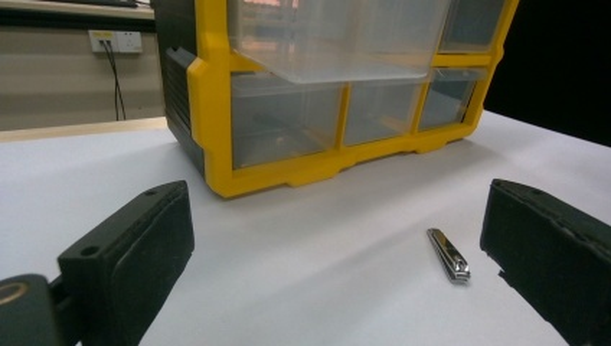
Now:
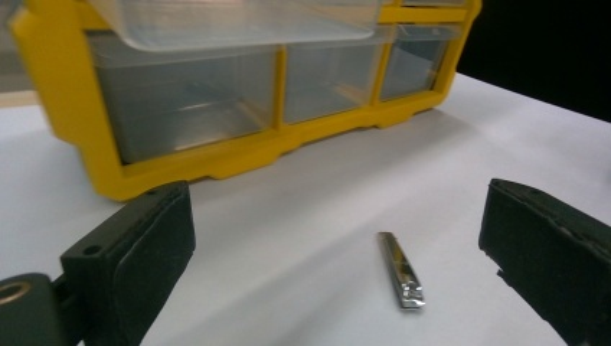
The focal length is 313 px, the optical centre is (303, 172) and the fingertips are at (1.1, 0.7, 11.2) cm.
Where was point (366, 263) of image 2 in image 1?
[419, 250]
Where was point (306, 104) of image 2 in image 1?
[359, 131]
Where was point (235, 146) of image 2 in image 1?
[306, 161]
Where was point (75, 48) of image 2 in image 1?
[224, 83]
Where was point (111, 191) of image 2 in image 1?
[223, 188]
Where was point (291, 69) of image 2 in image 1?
[352, 103]
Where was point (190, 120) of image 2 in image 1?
[270, 140]
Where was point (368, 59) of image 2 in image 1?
[408, 96]
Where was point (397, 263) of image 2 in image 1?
[445, 248]
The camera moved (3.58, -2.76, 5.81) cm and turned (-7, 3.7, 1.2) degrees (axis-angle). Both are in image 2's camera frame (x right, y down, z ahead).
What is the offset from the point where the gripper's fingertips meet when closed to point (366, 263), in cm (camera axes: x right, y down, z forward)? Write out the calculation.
In image 1: (419, 250)
Lens distortion: small
Corrected for the turn = (419, 250) rotated by (7, -3.7, -1.2) degrees = (395, 207)
Shift in y = 207 - 263 = -56 px
Pixels from centre = 207 - 172 = 35 px
Depth = (focal length * move down - pixels from centre * move ahead) / shift = (313 * (-2.76) - 35 * 5.81) / (-56) = (-863.88 - 203.35) / (-56) = -1067.23 / (-56) = 19.1 cm
Right of the camera = (x - centre x) * depth / focal length = (366 - 303) * 19.1 / 313 = 3.8 cm
Down from the camera = (y - centre y) * depth / focal length = (263 - 172) * 19.1 / 313 = 5.6 cm
Offset = (right, down, depth) - fingertips = (3.8, 5.6, 19.1) - (1.1, 0.7, 11.2) = (2.7, 4.9, 7.9) cm
Between the fingers? no
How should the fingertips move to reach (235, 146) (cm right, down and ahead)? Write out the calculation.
In image 1: (306, 161)
Lens distortion: small
Corrected for the turn = (306, 161) rotated by (7, -3.7, -1.2) degrees = (285, 122)
Shift in x = 285 - 235 = 50 px
Pixels from centre = 285 - 303 = -18 px
Depth = (focal length * move right - pixels from centre * move ahead) / shift = (313 * 3.58 - (-18) * 5.81) / 50 = (1120.54 - (-104.58)) / 50 = 1225.12 / 50 = 24.5 cm
Right of the camera = (x - centre x) * depth / focal length = (235 - 303) * 24.5 / 313 = -5.3 cm
Down from the camera = (y - centre y) * depth / focal length = (146 - 172) * 24.5 / 313 = -2.0 cm
Offset = (right, down, depth) - fingertips = (-5.3, -2.0, 24.5) - (1.1, 0.7, 11.2) = (-6.4, -2.7, 13.3) cm
Between the fingers? no
